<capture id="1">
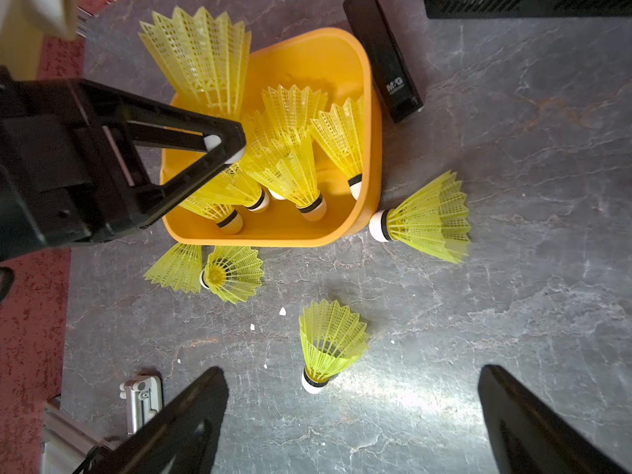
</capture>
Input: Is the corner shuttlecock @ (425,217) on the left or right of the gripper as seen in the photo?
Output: That's right.
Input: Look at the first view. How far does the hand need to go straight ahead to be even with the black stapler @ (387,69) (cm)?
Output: 18.8 centimetres ahead.
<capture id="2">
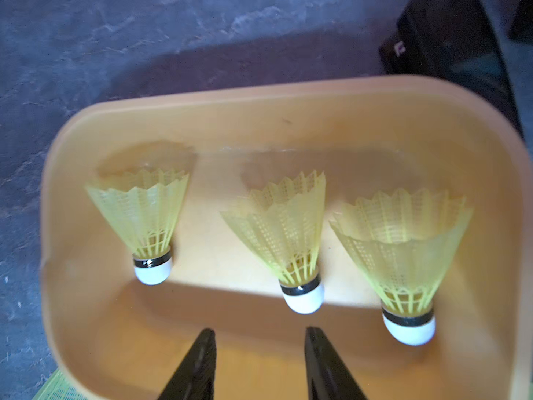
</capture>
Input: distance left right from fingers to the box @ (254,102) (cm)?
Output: It's 0.3 centimetres left.
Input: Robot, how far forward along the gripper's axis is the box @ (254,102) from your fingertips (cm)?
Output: That'd be 6.4 centimetres.
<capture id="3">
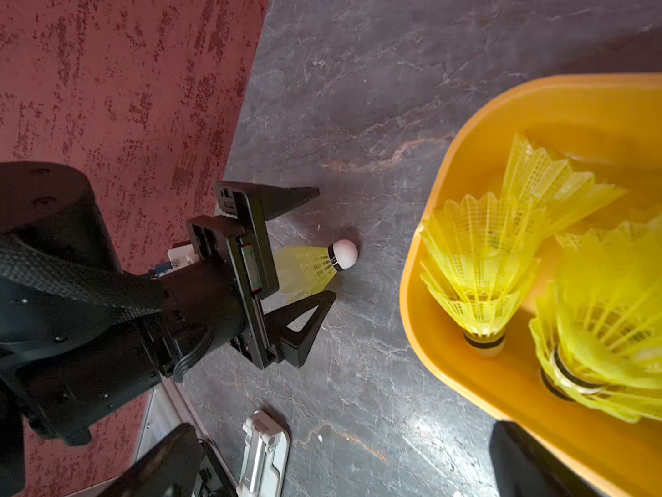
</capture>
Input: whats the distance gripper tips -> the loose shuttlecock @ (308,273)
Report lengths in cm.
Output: That's about 21.7 centimetres.
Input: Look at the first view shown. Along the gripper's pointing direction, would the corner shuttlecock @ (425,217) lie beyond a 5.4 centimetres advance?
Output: yes
